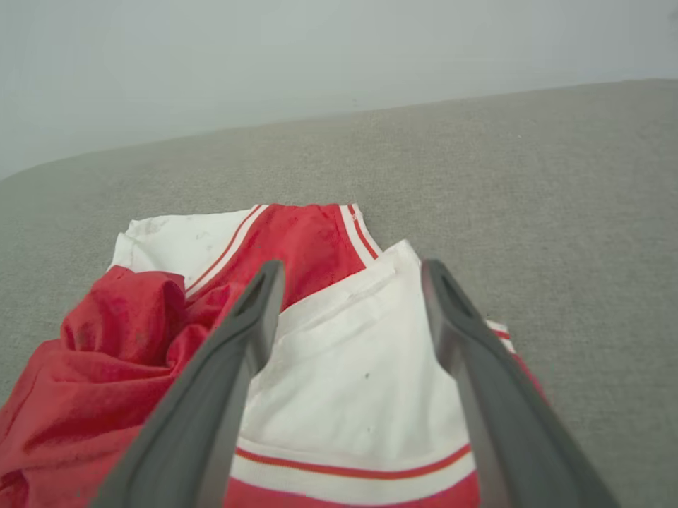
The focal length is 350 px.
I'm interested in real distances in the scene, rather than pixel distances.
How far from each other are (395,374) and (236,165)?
299mm

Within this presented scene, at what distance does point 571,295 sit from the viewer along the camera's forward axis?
200 mm

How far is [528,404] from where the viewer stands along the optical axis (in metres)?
0.067

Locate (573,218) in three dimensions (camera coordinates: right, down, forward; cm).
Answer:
(16.6, -2.5, 23.7)

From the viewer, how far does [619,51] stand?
1.559ft

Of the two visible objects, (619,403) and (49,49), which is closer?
(619,403)

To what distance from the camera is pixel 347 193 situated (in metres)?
0.304

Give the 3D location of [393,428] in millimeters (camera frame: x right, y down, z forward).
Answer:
(26, 86, 169)

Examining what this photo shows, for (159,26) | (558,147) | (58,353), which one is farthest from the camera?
(159,26)

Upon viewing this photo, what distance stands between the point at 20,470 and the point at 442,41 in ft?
2.059

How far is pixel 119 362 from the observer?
0.576 ft

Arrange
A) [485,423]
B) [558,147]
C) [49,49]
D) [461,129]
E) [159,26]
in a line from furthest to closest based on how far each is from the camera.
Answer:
[49,49] → [159,26] → [461,129] → [558,147] → [485,423]

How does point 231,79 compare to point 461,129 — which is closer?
point 461,129

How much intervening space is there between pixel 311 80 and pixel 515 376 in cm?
60.6

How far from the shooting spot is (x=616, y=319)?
0.186 m

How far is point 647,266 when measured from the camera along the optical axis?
20.2 centimetres

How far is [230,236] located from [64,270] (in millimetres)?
171

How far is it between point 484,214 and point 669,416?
0.156 meters

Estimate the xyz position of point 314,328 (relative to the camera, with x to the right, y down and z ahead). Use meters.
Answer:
(-0.015, 0.045, 0.209)

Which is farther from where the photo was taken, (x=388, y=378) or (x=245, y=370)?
(x=388, y=378)

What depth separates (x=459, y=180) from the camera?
0.287 m

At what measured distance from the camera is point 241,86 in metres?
0.606

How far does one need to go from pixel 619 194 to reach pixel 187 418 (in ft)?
1.005
